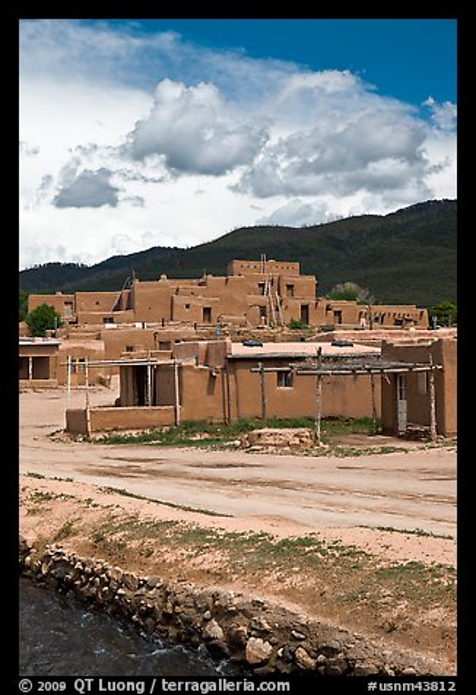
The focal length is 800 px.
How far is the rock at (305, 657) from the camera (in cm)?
808.6
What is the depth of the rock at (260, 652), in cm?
852.3
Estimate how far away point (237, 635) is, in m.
8.88
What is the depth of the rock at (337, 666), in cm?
780.9
